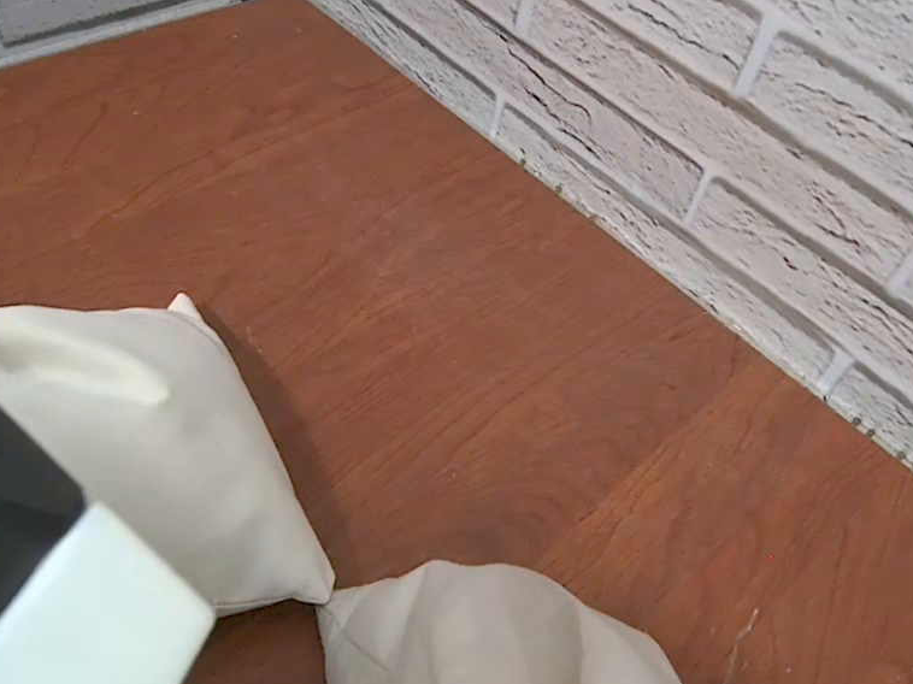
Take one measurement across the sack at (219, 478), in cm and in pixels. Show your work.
Real span ≈ 18.0 cm
Opposite edges: (47, 307), (332, 590)
Span in the image = √((332 − 47)² + (590 − 307)²) = 402 px
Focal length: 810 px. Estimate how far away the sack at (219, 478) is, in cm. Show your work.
Depth = focal length × real span ÷ span in the image = 810 × 18.0 ÷ 402 = 36.3 cm
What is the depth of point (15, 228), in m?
0.507
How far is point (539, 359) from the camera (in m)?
0.511
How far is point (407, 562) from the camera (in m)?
0.408
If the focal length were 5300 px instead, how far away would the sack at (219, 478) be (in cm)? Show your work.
Depth = focal length × real span ÷ span in the image = 5300 × 18.0 ÷ 402 = 237.3 cm
